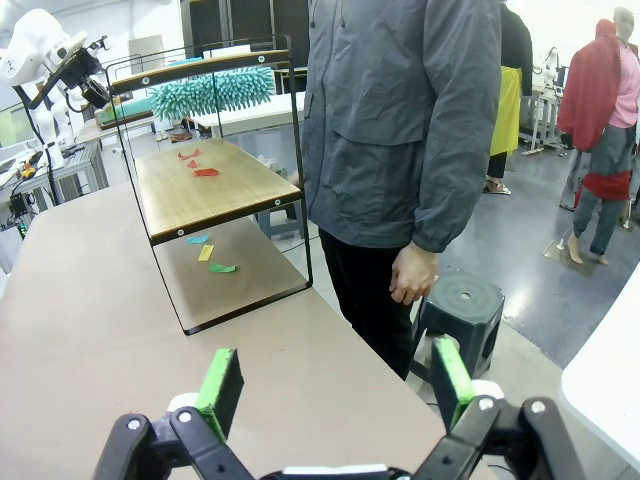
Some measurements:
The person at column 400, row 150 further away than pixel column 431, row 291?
No.
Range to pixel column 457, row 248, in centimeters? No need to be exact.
202 centimeters.
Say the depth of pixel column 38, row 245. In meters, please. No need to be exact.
0.74 meters.
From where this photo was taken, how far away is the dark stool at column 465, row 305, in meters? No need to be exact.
1.10 meters.
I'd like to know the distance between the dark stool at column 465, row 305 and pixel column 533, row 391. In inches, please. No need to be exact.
20 inches.
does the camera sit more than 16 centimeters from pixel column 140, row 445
No.
